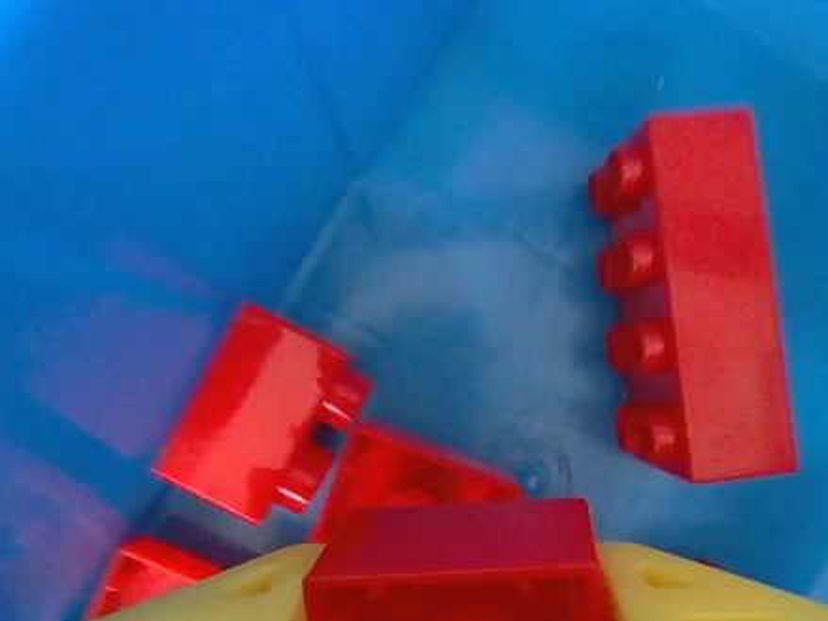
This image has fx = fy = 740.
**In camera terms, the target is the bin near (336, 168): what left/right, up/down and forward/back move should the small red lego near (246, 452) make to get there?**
0.01 meters right, 0.05 meters up and 0.01 meters forward

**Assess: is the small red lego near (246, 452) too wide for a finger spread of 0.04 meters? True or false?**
false

